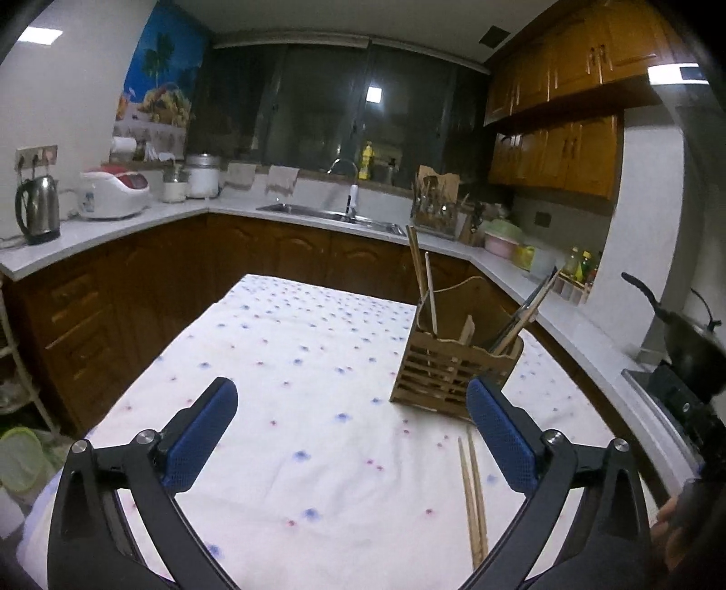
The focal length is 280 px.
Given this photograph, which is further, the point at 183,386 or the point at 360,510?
the point at 183,386

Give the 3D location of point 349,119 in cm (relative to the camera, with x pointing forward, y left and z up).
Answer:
(173.9, -0.1, 130.0)

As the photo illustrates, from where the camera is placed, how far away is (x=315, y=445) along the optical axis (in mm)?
275

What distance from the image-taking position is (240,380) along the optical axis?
0.34 meters

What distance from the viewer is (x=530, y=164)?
118.8cm

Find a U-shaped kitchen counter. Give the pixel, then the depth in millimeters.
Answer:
[136,218], 886 millimeters

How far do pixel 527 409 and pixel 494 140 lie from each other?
210.1 centimetres

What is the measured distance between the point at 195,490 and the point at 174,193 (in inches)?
62.31

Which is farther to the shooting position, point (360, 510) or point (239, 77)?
point (239, 77)

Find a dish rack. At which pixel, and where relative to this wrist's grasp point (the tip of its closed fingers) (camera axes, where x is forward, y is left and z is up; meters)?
[434, 211], offset (1.462, -0.513, 0.560)

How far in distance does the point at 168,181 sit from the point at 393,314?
4.778 feet

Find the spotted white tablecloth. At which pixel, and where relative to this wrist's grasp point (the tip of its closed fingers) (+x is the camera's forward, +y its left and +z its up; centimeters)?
(295, 363), offset (27.2, 7.9, -6.2)

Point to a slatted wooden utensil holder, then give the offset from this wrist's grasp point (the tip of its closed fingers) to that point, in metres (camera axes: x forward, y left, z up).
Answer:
(454, 368), offset (0.193, -0.131, -0.052)

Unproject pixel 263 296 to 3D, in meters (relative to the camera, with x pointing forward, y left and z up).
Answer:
(0.583, 0.183, 0.004)

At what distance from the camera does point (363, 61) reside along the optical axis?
61.11 inches

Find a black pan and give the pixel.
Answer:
(685, 345)

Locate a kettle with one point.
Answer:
(39,209)

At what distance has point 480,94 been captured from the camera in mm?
1565

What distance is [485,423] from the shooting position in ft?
0.29

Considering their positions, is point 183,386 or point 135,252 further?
point 135,252

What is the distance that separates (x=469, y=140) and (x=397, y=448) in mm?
2152

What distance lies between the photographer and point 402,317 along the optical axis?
24.49 inches

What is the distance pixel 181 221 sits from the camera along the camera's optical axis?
44.52 inches
